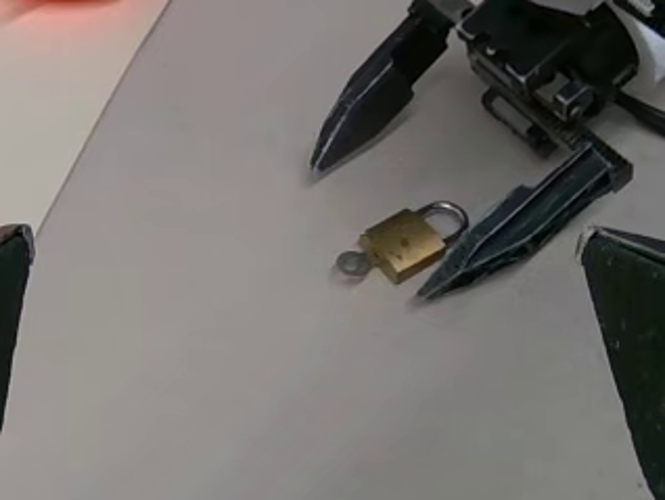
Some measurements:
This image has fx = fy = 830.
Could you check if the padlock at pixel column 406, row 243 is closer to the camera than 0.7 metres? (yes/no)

Yes

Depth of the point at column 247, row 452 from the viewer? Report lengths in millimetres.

Around 257 millimetres.

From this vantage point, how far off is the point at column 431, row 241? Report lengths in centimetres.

It's 30.4 centimetres away.

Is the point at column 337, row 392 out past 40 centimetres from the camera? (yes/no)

No

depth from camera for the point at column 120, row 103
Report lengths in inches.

Around 14.0 inches.

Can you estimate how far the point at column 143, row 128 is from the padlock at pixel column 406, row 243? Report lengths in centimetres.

I'd say 12.5 centimetres.

